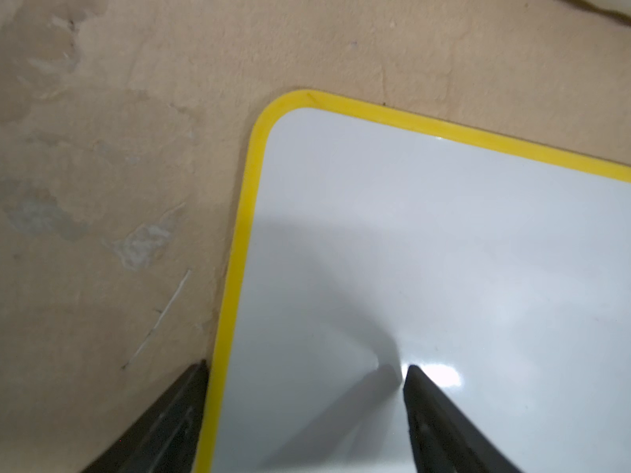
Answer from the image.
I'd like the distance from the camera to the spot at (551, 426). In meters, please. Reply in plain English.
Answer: The z-distance from the camera to the spot at (551, 426) is 0.106 m.
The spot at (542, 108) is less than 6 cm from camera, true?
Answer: no
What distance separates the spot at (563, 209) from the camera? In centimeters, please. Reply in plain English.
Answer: From the lens, the spot at (563, 209) is about 10.3 cm away.
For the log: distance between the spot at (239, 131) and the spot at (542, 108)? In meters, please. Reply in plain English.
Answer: The distance separating the spot at (239, 131) and the spot at (542, 108) is roughly 0.114 m.
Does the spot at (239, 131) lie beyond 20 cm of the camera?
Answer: no
